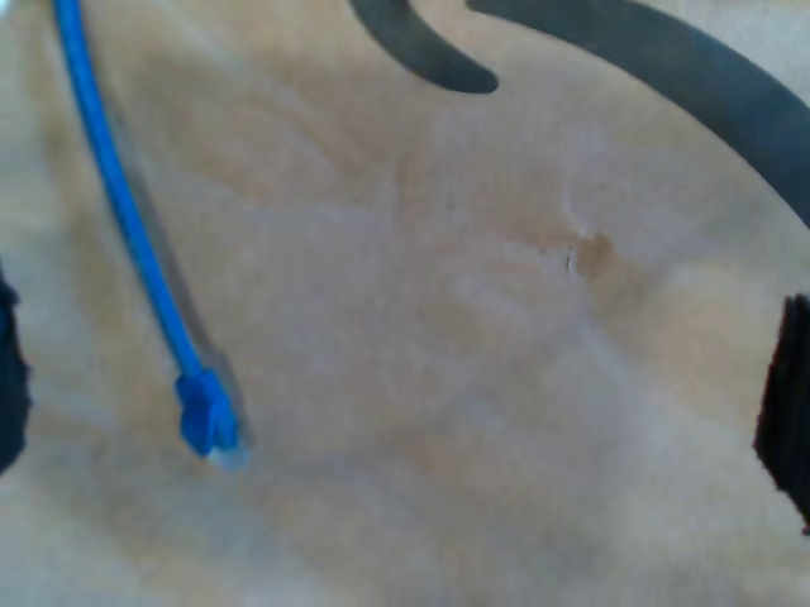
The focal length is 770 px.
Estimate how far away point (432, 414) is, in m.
0.264
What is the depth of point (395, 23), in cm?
22.2
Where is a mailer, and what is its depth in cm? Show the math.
Location: (481, 381)
Opposite edges: (20, 303), (781, 303)
Size in the image = 781 - 20 = 761 px
Actual size ≈ 24.3 cm
Depth = focal length × actual size / size in the image = 770 × 24.3 / 761 = 24.6 cm
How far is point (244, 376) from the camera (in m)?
0.257
